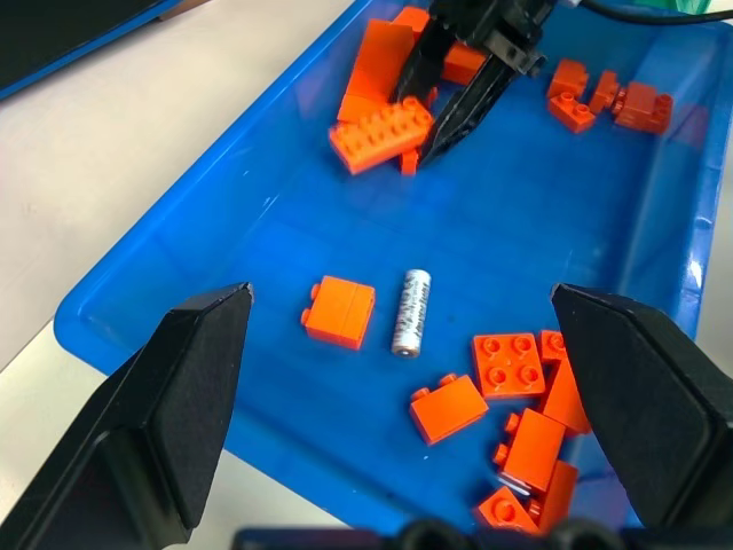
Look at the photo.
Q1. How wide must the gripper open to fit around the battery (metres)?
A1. Maybe 0.014m.

